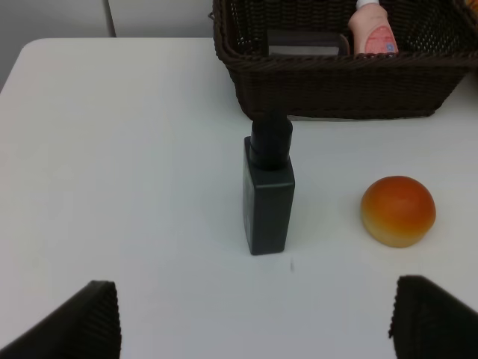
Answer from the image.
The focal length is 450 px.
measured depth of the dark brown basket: 50cm
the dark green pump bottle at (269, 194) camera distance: 36cm
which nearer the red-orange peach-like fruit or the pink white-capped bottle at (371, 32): the red-orange peach-like fruit
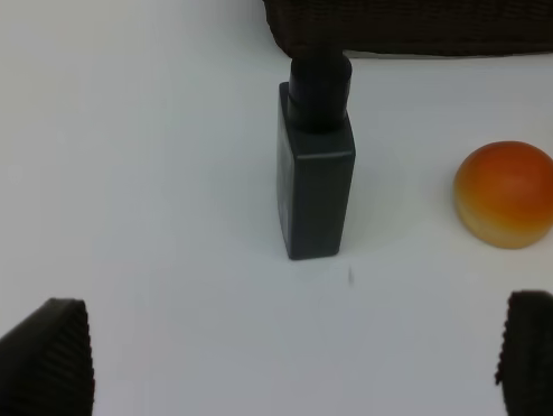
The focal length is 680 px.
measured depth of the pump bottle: 36cm
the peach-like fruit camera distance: 41cm
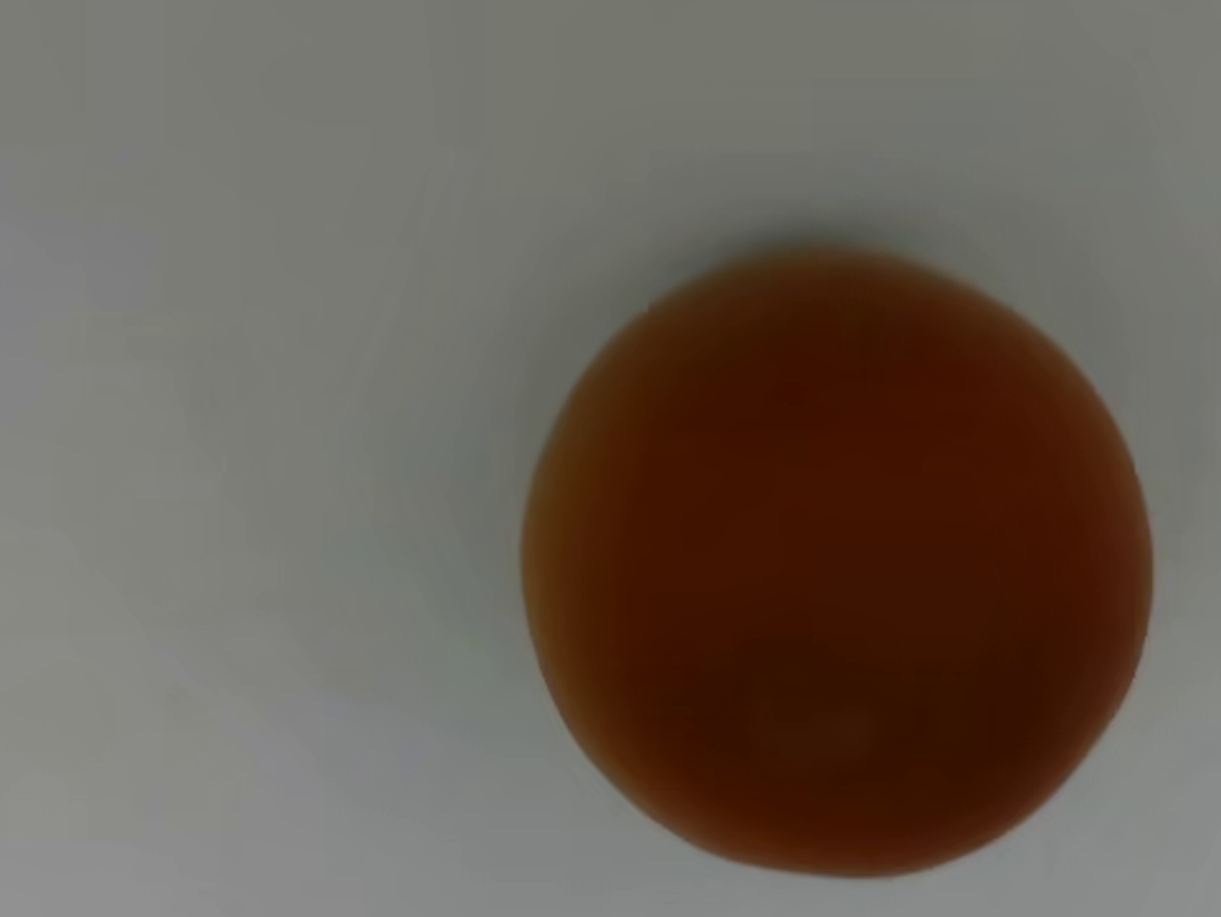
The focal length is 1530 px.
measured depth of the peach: 14cm
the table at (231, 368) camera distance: 17cm
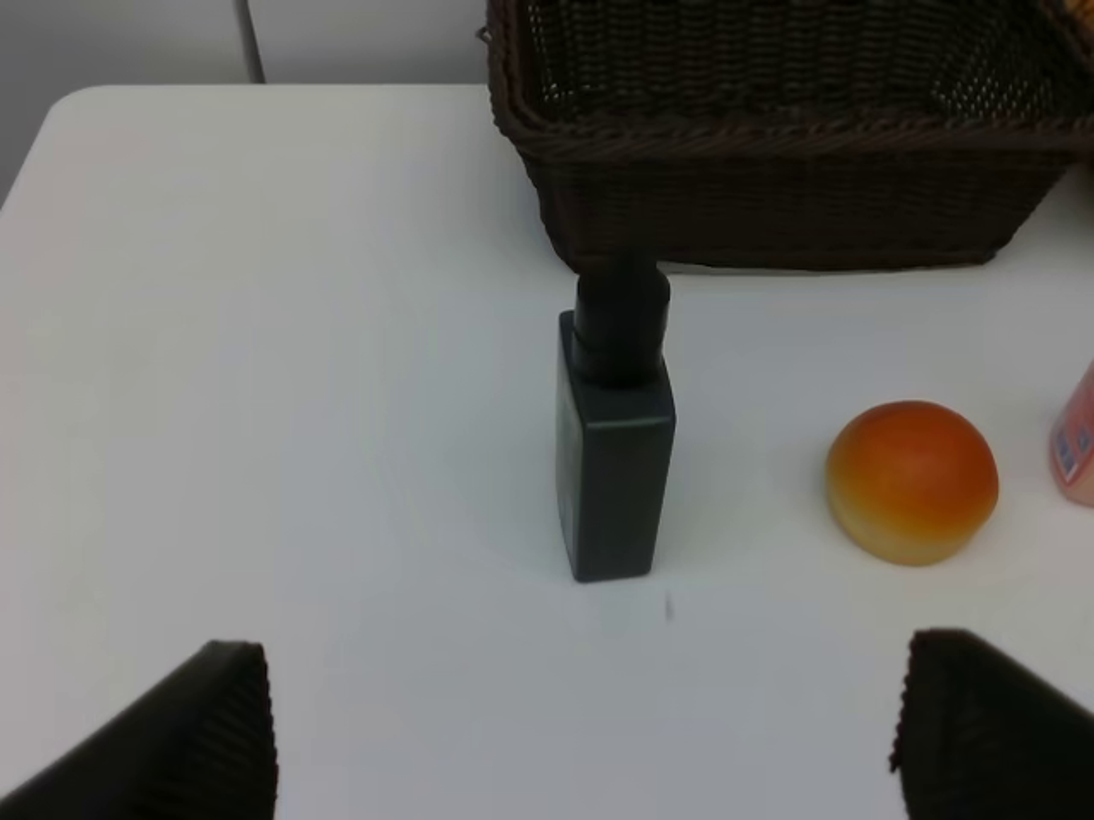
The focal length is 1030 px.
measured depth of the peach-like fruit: 41cm
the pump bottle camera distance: 34cm
